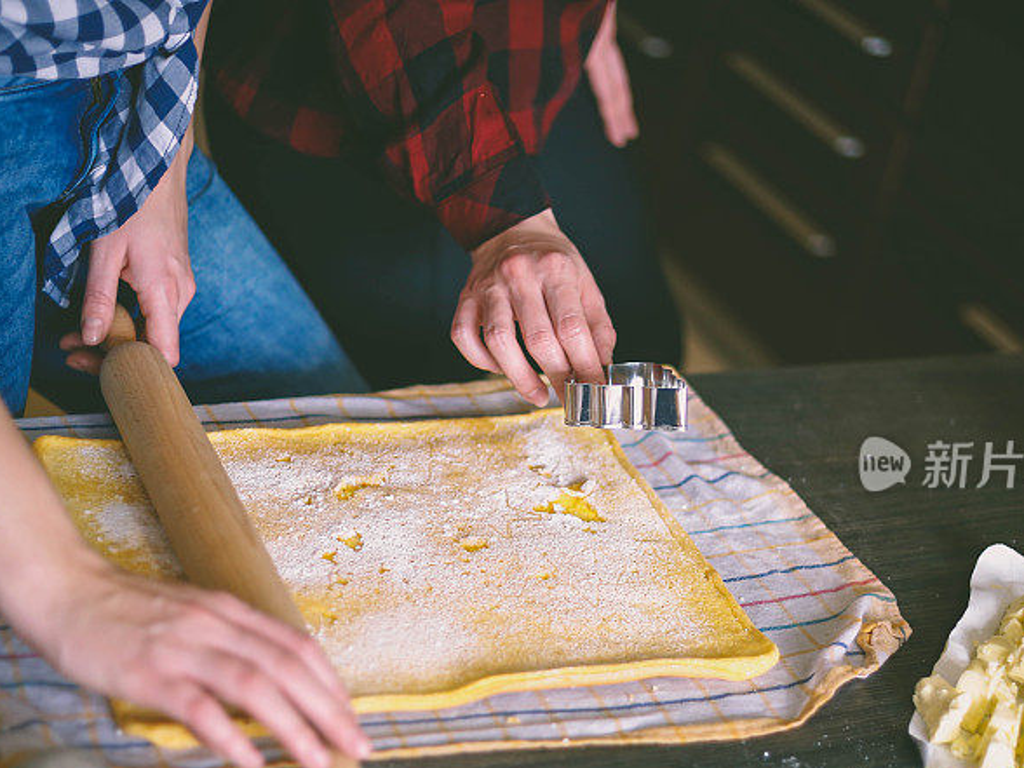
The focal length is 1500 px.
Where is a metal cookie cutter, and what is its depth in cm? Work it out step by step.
Location: (631, 399)
Edges: (563, 403), (688, 396)
Apparent size = √((688 − 563)² + (403 − 396)²) = 125 px
Actual size ≈ 8.2 cm
Distance = focal length × actual size ÷ apparent size = 1500 × 8.2 ÷ 125 = 98.4 cm
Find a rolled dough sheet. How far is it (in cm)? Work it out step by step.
Location: (448, 558)
Edges: (56, 485), (772, 646)
Apparent size = √((772 − 56)² + (646 − 485)²) = 734 px
Actual size ≈ 45.8 cm
Distance = focal length × actual size ÷ apparent size = 1500 × 45.8 ÷ 734 = 93.6 cm
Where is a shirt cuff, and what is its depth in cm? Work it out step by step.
Location: (493, 202)
Edges: (446, 229), (538, 178)
Apparent size = √((538 − 446)² + (229 − 178)²) = 105 px
Actual size ≈ 8.1 cm
Distance = focal length × actual size ÷ apparent size = 1500 × 8.1 ÷ 105 = 115.7 cm
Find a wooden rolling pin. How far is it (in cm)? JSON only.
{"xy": [204, 509], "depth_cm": 87.3}
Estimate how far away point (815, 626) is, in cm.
96.2
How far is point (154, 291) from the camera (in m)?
1.094
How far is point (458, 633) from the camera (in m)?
0.881
